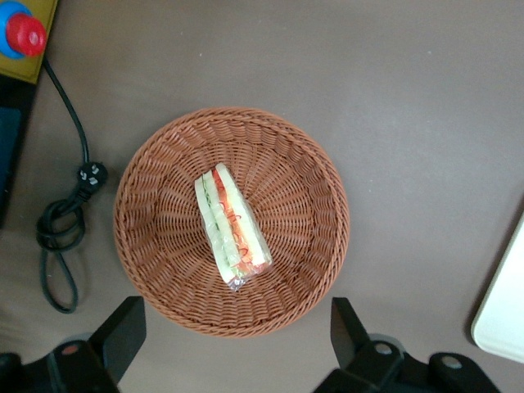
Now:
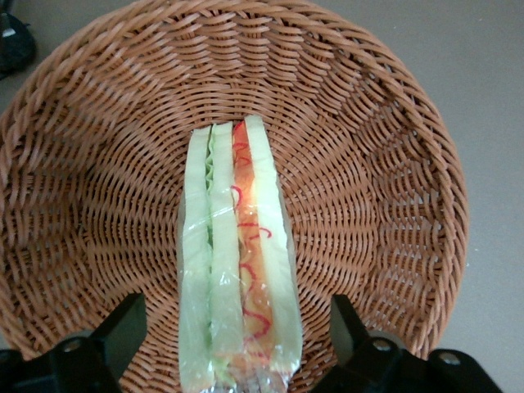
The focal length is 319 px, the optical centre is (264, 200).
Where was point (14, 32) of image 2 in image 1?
[98, 169]
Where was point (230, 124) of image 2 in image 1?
[210, 171]
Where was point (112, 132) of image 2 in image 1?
[157, 196]
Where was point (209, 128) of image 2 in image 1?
[201, 177]
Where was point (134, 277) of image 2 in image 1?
[195, 261]
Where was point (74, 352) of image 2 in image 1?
on the gripper
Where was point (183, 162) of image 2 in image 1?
[196, 197]
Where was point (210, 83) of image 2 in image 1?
[193, 153]
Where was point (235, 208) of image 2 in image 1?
[224, 211]
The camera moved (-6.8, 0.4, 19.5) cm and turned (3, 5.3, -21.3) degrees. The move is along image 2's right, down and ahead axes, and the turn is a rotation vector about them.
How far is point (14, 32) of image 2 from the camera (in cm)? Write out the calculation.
Same point in image 1: (98, 169)
Lens distortion: small
Without the rotation = (98, 169) rotated by (-3, -5.3, 21.3) degrees = (82, 118)
Parallax in y = 118 − 32 = 86 px
Pixels from centre = 118 − 200 = -82 px
Depth = (focal length × move down − pixels from centre × move ahead) / parallax = (319 × 0.4 − (-82) × 19.5) / 86 = (127.6 − (-1599)) / 86 = 1726.6 / 86 = 20.1 cm
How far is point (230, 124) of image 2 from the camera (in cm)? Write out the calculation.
Same point in image 1: (210, 171)
Lens distortion: small
Without the rotation = (210, 171) rotated by (-3, -5.3, 21.3) degrees = (192, 164)
Parallax in y = 164 − 124 = 40 px
Pixels from centre = 164 − 200 = -36 px
Depth = (focal length × move down − pixels from centre × move ahead) / parallax = (319 × 0.4 − (-36) × 19.5) / 40 = (127.6 − (-702)) / 40 = 829.6 / 40 = 20.7 cm
